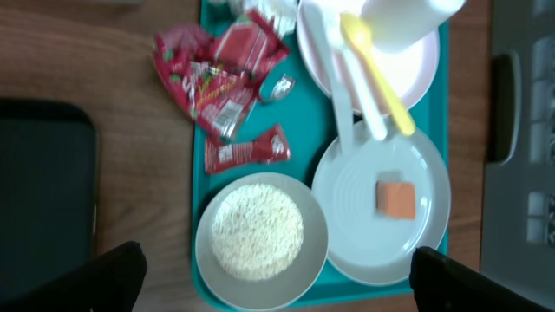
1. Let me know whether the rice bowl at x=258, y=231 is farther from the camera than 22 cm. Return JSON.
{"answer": true}
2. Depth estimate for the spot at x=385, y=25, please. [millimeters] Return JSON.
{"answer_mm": 308}
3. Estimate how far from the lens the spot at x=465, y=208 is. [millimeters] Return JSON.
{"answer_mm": 379}
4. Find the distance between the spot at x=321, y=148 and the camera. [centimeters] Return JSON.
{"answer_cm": 31.6}
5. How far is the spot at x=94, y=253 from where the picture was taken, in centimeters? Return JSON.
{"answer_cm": 24.6}
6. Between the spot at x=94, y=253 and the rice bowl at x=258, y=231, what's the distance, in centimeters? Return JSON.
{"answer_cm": 14.8}
